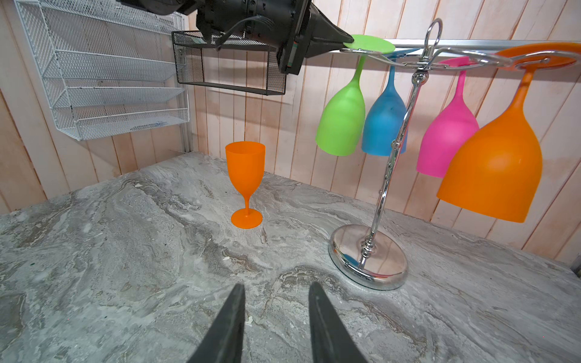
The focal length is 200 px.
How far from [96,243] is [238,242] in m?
0.267

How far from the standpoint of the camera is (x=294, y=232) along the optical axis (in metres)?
0.457

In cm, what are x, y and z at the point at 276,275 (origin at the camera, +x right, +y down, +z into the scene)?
(0.0, 16.0, 35.5)

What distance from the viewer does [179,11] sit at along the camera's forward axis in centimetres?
24.5

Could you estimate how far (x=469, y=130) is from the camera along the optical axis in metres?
0.310

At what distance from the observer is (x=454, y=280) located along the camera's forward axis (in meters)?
0.377

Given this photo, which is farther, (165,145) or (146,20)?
(165,145)

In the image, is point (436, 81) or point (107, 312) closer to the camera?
point (107, 312)

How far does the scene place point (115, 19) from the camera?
1.651 feet

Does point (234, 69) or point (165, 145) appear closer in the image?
point (234, 69)

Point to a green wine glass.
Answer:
(341, 122)

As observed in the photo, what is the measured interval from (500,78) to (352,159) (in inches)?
13.40

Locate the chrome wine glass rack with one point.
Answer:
[368,261]

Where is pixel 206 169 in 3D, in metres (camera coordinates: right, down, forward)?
(-0.246, -0.028, 0.716)

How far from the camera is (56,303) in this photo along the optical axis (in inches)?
11.32

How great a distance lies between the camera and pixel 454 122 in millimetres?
318

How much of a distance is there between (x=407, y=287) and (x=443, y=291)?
6.3 centimetres

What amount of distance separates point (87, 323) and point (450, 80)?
0.784m

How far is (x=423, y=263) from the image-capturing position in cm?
40.7

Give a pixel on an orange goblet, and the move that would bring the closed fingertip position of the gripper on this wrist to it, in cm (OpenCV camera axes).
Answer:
[246,175], offset (-5.8, -5.4, 30.9)
